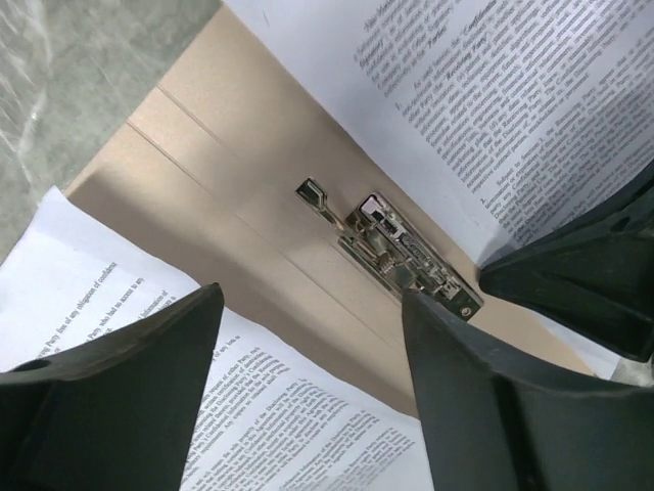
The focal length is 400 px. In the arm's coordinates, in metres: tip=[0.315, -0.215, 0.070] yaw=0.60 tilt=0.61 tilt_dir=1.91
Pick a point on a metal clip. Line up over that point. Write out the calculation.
Metal clip: pixel (378, 237)
Spot straight below the gripper: (294, 250)
Offset right in the picture ≈ 0.044 m
Offset up in the picture ≈ 0.005 m
Picture right, in the arm's axes = (cos(yaw), sin(yaw)) = (cos(0.60), sin(0.60)) = (0.825, 0.565)
Picture up, in the arm's axes = (-sin(yaw), cos(yaw)) = (-0.565, 0.825)
Move = offset right × picture right + offset up × picture up = 0.044 × (0.825, 0.565) + 0.005 × (-0.565, 0.825) = (0.033, 0.029) m
Goal = tip + move = (0.315, -0.215) + (0.033, 0.029) = (0.348, -0.186) m
Distance to move = √(0.033² + 0.029²) = 0.044 m
Lined up already (within 0.02 m)? 0.044 ≥ 0.02, so no
